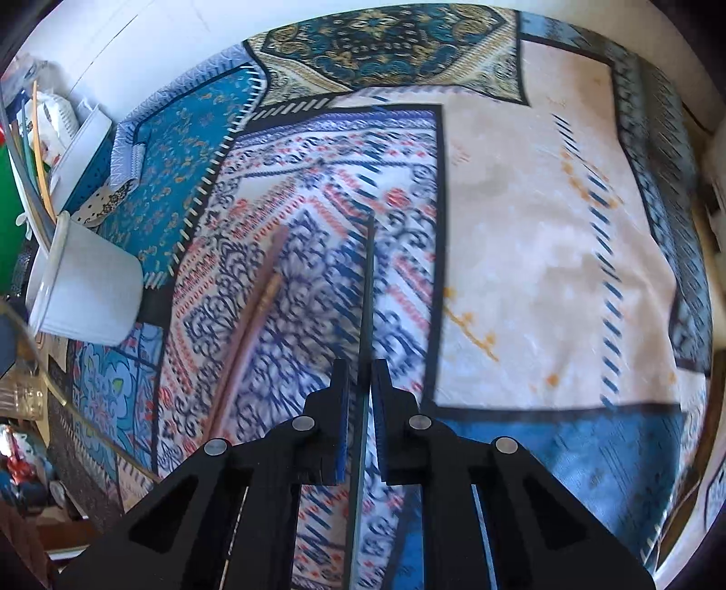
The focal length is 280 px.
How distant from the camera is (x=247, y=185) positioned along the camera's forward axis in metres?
0.179

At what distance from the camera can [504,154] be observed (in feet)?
0.460

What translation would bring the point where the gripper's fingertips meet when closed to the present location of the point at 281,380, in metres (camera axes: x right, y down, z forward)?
(-0.039, 0.005, 0.008)

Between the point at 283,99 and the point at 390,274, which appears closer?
the point at 390,274

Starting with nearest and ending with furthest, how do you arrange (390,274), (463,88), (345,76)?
(390,274), (463,88), (345,76)

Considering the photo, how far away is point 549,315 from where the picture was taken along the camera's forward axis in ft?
0.374

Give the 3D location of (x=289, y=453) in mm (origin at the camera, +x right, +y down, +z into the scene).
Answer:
(-17, 41, 65)

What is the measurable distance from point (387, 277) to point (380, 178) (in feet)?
0.208

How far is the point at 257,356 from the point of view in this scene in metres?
0.143

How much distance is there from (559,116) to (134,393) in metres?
0.399

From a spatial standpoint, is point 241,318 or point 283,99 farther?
point 283,99

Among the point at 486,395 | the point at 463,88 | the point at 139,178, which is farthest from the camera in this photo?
the point at 139,178

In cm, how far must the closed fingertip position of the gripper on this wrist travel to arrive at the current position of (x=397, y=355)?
2.1

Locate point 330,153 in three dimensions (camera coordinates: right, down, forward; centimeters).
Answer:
(-1.7, -9.8, 16.9)

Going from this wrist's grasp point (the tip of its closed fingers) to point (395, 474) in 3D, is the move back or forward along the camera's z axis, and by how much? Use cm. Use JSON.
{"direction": "back", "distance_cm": 6.4}

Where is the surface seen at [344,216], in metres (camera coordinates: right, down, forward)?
(-0.006, -0.047, 0.153)

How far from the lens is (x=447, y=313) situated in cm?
12.6

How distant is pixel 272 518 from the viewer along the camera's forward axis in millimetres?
45

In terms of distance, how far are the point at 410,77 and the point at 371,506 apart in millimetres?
299

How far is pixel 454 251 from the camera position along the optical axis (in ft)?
0.429

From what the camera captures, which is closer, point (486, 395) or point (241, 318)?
point (486, 395)

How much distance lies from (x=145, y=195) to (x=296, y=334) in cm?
24.4

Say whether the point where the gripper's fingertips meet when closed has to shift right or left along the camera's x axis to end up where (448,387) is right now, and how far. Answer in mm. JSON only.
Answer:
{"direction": "right", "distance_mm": 41}

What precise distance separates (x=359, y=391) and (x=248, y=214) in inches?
5.01

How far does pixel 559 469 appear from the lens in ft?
0.302

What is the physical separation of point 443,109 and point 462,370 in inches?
6.75

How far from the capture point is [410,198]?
0.146m
